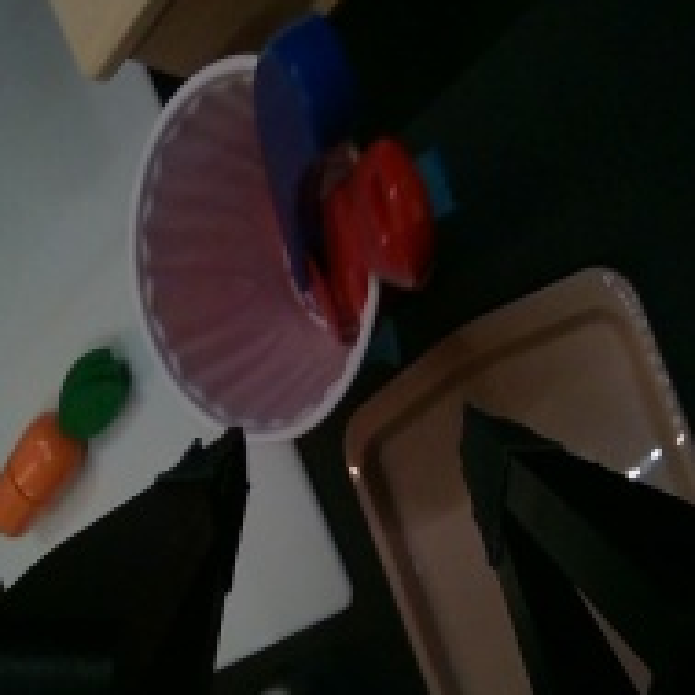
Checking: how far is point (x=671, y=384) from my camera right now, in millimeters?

roughly 246 mm

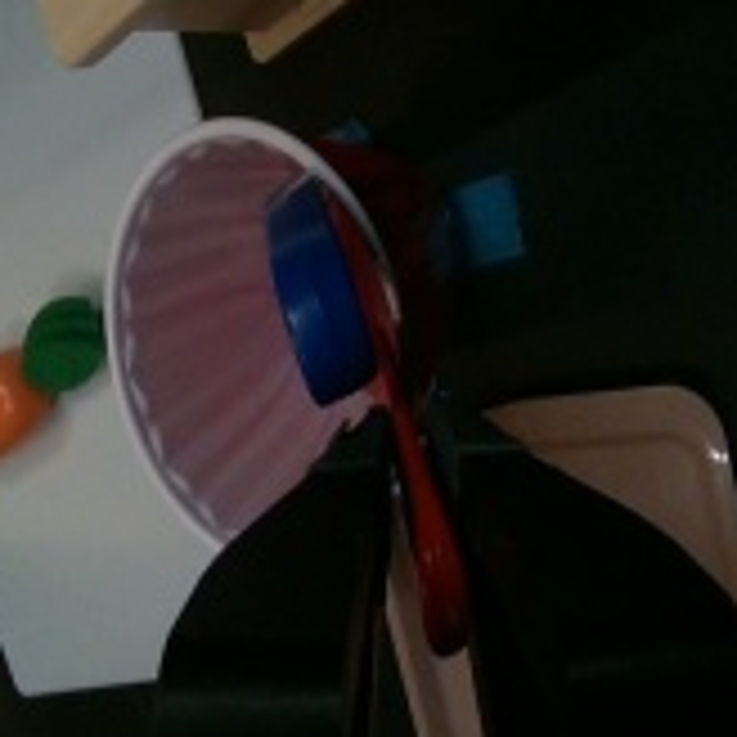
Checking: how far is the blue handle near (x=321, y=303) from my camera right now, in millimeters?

roughly 129 mm

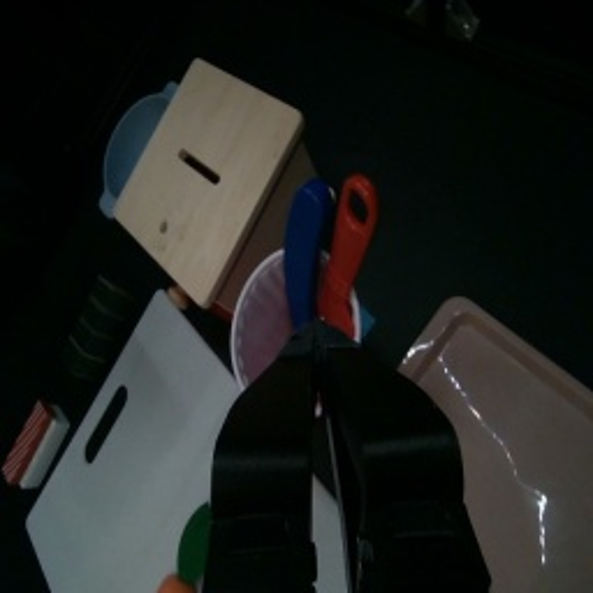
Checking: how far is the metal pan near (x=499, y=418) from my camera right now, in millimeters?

roughly 295 mm

